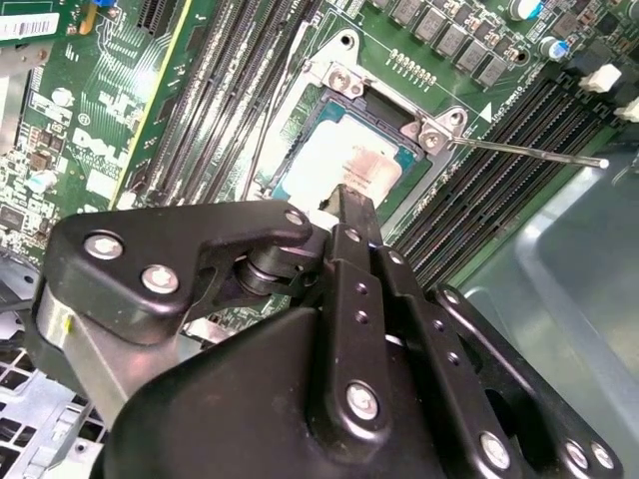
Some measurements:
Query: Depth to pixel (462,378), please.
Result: roughly 82 mm
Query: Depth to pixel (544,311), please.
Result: roughly 164 mm
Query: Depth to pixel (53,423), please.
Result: roughly 228 mm
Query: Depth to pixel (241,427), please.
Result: roughly 58 mm
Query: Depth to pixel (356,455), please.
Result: roughly 60 mm
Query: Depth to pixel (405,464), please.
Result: roughly 66 mm
